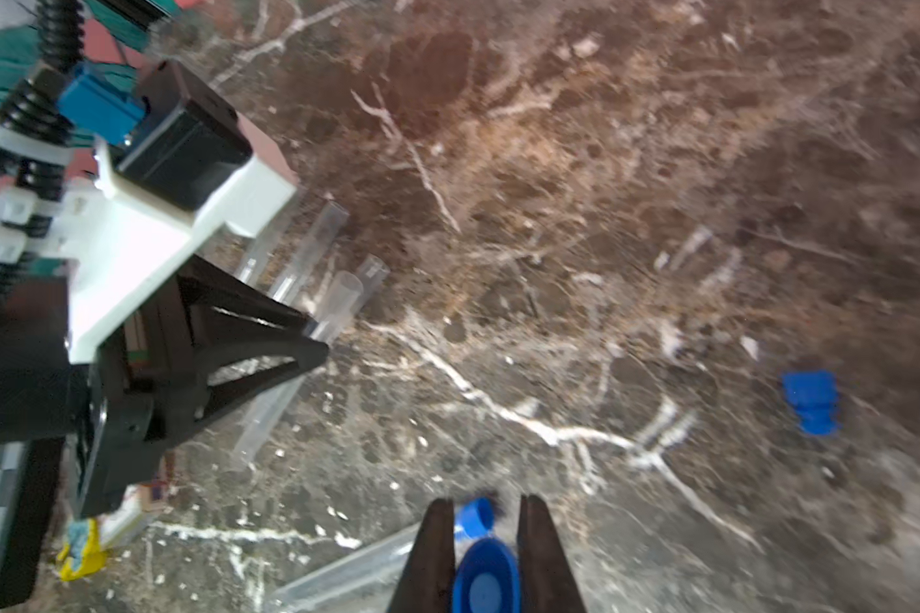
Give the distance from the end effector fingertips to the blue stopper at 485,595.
approximately 2.0 centimeters
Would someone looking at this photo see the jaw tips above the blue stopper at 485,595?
yes
